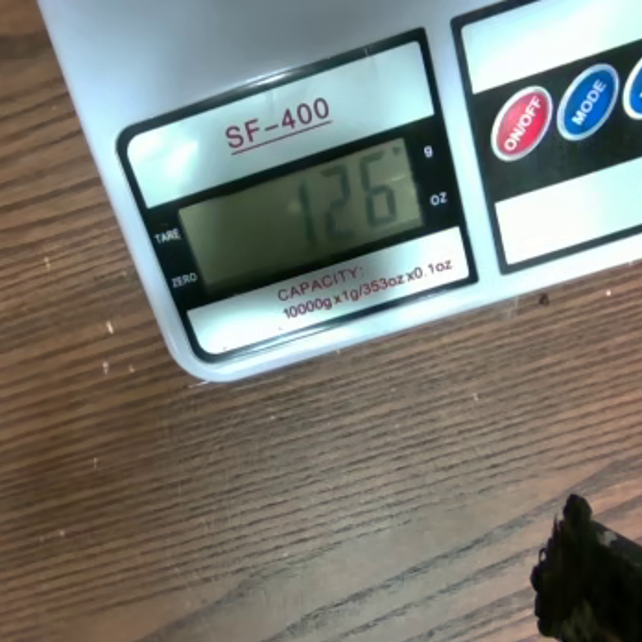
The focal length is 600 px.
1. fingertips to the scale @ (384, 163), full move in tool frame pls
right: 2.5 centimeters, up: 4.8 centimeters, forward: 6.3 centimeters
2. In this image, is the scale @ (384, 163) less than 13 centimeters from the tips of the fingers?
yes
